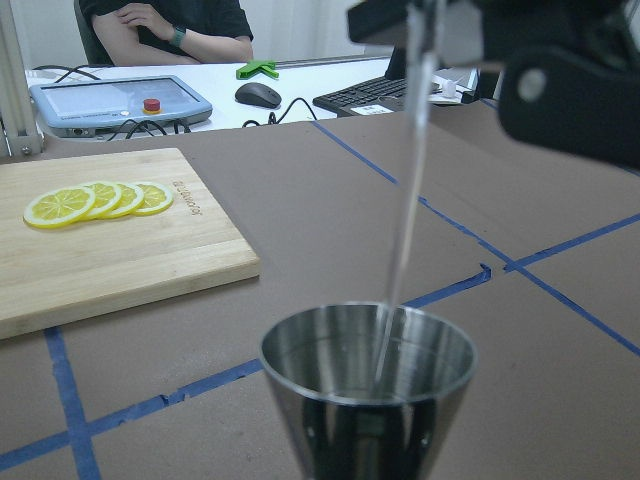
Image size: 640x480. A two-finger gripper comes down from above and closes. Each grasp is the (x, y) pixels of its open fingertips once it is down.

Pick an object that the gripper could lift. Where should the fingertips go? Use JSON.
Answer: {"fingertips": [[73, 184], [104, 228]]}

